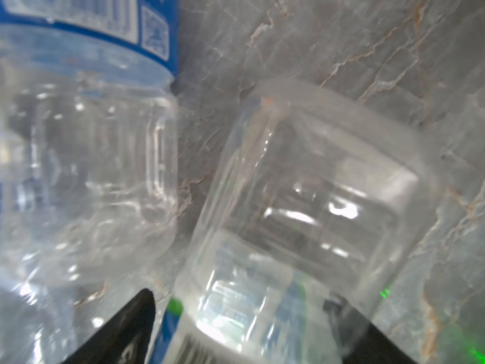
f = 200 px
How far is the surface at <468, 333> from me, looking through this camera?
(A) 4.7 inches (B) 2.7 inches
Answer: A
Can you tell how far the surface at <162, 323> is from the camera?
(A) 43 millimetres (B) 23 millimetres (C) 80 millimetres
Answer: C
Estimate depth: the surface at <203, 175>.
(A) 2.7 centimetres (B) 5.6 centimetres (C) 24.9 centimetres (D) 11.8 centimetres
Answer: D
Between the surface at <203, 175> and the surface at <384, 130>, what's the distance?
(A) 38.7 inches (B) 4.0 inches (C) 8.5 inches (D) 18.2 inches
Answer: B
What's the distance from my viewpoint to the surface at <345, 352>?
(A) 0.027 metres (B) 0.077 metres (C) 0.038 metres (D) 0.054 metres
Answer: B
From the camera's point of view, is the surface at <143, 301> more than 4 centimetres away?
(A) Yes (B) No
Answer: A
